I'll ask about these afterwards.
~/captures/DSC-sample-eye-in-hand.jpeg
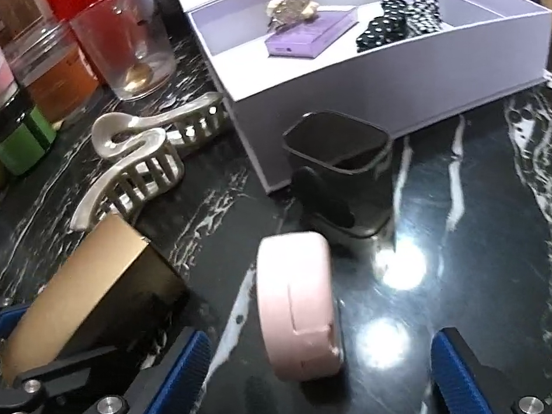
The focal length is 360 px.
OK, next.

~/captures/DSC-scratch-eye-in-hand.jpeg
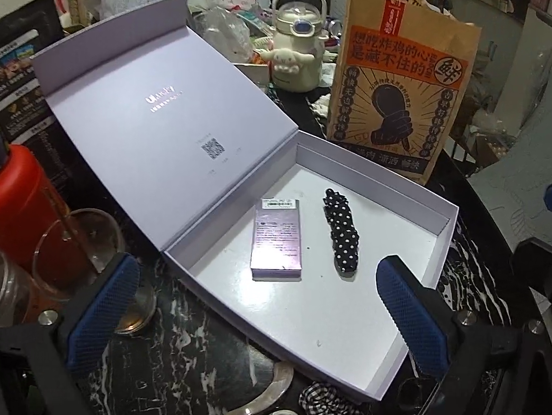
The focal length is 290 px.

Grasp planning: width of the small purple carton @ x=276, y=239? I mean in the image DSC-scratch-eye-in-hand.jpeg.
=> Somewhere near 5.0 cm.
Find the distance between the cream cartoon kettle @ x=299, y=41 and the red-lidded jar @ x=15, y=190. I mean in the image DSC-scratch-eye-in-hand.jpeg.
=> Around 44.8 cm, point to point.
